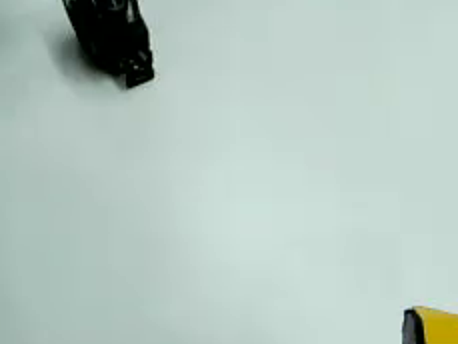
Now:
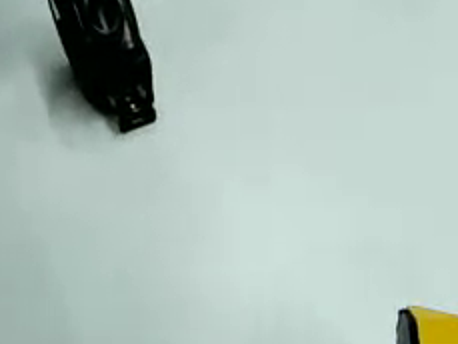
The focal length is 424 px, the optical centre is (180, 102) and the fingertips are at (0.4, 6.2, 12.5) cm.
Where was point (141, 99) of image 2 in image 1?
[142, 61]
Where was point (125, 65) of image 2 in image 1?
[128, 35]
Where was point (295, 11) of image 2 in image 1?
out of view
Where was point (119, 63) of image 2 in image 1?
[123, 33]
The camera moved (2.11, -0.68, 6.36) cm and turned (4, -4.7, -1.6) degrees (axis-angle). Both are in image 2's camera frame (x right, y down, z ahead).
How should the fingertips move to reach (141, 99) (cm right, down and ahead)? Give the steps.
Same point in image 1: (142, 61)
Lens distortion: small
Without the rotation = (142, 61) rotated by (-4, 4.7, 1.6) degrees = (178, 90)
Disparity in x = 178 - 141 = 37 px
Pixels from centre = 178 - 180 = -2 px
Depth = (focal length * move right - pixels from centre * move ahead) / disparity = (424 * 2.11 - (-2) * 6.36) / 37 = (894.64 - (-12.72)) / 37 = 907.36 / 37 = 24.5 cm
Right of the camera = (x - centre x) * depth / focal length = (141 - 180) * 24.5 / 424 = -2.3 cm
Down from the camera = (y - centre y) * depth / focal length = (99 - 102) * 24.5 / 424 = -0.2 cm
Offset = (right, down, depth) - fingertips = (-2.3, -0.2, 24.5) - (0.4, 6.2, 12.5) = (-2.7, -6.4, 12.0) cm
Between the fingers? no
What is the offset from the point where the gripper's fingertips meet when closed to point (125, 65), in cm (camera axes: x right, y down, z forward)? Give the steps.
Same point in image 1: (128, 35)
Lens distortion: small
Without the rotation = (128, 35) rotated by (-4, 4.7, 1.6) degrees = (165, 64)
Disparity in x = 165 - 125 = 40 px
Pixels from centre = 165 - 180 = -15 px
Depth = (focal length * move right - pixels from centre * move ahead) / disparity = (424 * 2.11 - (-15) * 6.36) / 40 = (894.64 - (-95.4)) / 40 = 990.04 / 40 = 24.8 cm
Right of the camera = (x - centre x) * depth / focal length = (125 - 180) * 24.8 / 424 = -3.2 cm
Down from the camera = (y - centre y) * depth / focal length = (65 - 102) * 24.8 / 424 = -2.2 cm
Offset = (right, down, depth) - fingertips = (-3.2, -2.2, 24.8) - (0.4, 6.2, 12.5) = (-3.6, -8.4, 12.3) cm
Between the fingers? no
